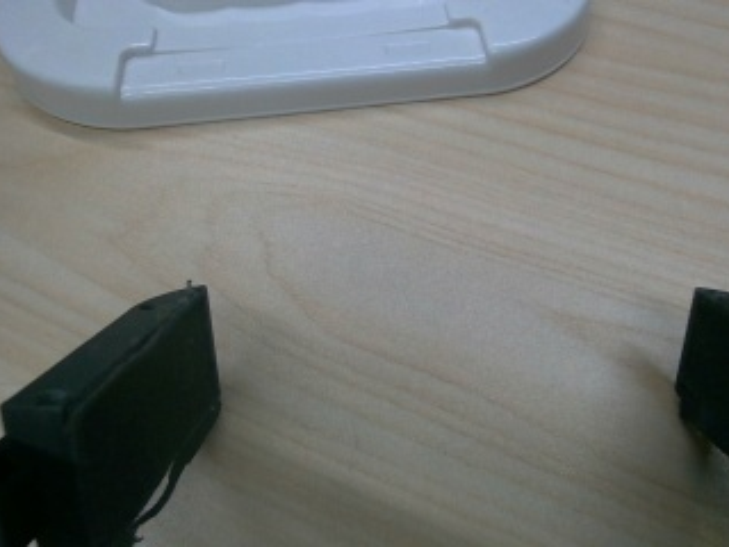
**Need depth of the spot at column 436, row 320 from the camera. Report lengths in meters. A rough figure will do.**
0.10 m.

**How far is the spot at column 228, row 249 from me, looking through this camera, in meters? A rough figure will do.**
Approximately 0.12 m.

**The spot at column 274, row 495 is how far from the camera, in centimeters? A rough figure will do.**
Looks like 9 cm.

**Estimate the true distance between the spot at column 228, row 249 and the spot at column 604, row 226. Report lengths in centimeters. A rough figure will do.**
roughly 9 cm

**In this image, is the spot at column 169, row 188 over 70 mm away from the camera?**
yes

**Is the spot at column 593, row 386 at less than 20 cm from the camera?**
yes

